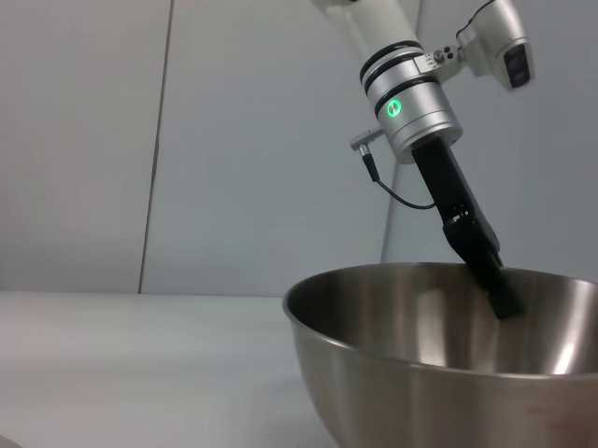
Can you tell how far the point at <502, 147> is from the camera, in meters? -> About 0.797 meters from the camera.
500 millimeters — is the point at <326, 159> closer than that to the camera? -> No
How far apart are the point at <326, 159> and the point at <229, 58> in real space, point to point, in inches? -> About 7.8 inches.
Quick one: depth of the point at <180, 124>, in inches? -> Its depth is about 29.3 inches.
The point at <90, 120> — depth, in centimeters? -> 70.5 centimeters, roughly.
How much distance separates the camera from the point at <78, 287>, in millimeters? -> Roughly 741 millimeters from the viewpoint.
